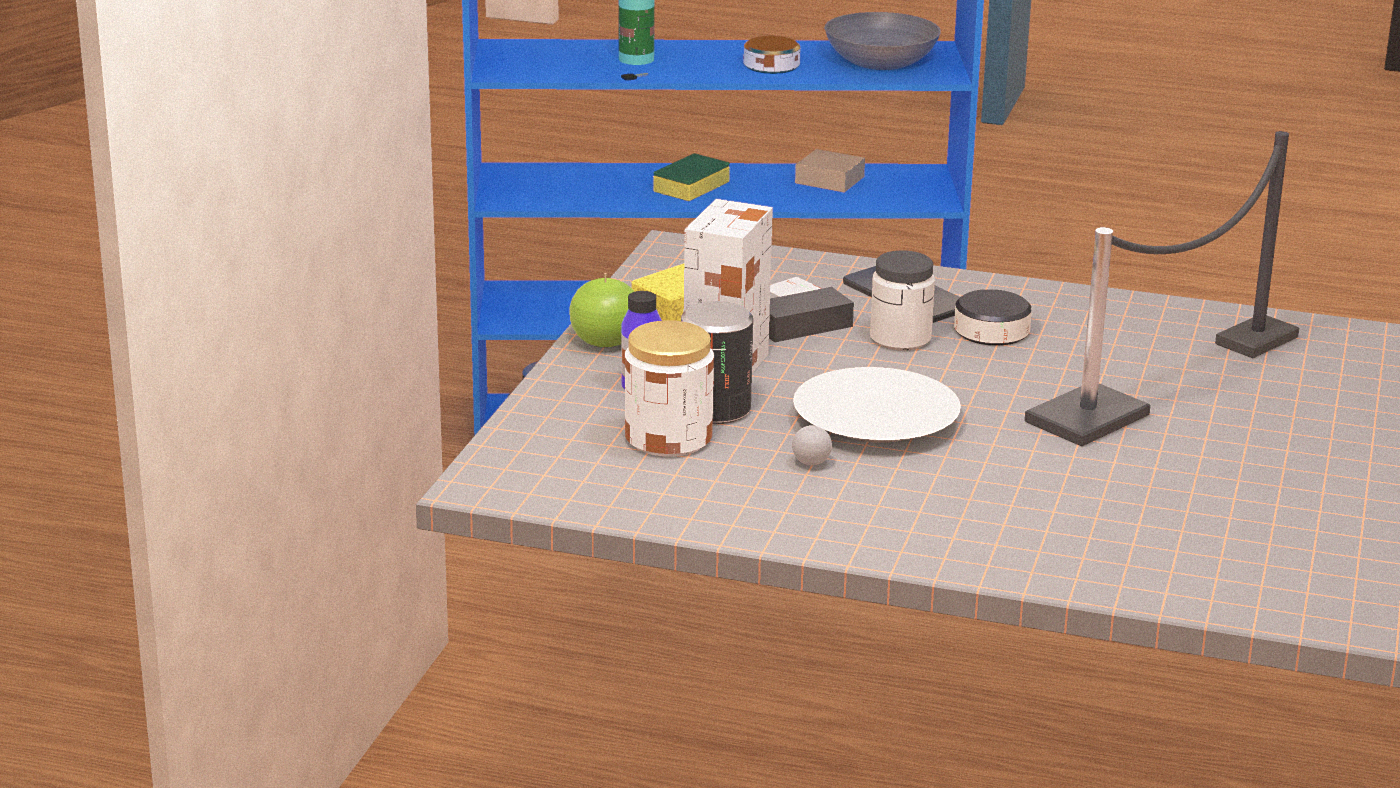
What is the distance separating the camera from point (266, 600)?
2.800 m

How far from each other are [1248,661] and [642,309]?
744 mm

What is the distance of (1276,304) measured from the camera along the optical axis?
4.502 meters

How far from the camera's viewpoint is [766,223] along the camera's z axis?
8.618 feet

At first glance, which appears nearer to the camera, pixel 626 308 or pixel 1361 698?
pixel 626 308

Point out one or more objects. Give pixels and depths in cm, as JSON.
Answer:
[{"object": "can", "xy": [992, 317], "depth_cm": 272.9}, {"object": "ball", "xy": [812, 445], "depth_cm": 245.2}]

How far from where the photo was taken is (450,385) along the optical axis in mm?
4144

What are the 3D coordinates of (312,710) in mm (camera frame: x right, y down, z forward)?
(-466, 381, 2974)

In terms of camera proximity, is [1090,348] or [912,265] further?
[912,265]

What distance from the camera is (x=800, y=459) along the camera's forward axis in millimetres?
2464

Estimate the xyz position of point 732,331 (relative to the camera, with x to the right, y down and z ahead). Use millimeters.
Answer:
(33, -63, 2511)

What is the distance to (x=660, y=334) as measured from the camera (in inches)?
97.56

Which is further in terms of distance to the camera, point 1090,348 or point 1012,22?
point 1012,22

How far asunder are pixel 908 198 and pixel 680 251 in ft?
2.967

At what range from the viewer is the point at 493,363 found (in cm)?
422.5

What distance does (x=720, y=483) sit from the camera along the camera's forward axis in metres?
2.439

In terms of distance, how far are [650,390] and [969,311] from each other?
1.505ft

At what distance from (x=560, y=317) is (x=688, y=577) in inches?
20.88
